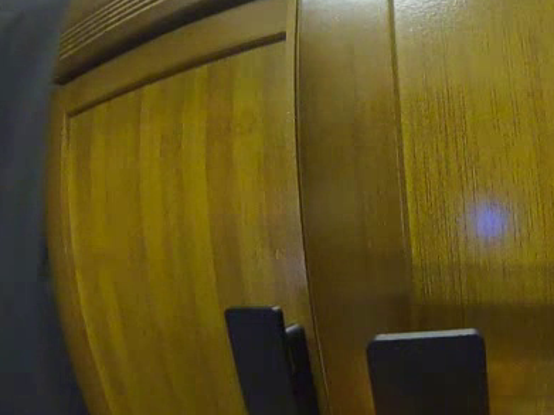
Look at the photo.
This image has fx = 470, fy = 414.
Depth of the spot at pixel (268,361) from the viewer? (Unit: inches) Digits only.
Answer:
7.8
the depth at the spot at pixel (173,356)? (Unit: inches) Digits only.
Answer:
10.8
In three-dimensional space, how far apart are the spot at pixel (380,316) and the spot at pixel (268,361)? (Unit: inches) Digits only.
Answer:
2.3
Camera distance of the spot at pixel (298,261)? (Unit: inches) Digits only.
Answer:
8.8
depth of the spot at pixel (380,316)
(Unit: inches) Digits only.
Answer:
7.1
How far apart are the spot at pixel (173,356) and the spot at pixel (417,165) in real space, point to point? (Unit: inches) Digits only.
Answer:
7.9
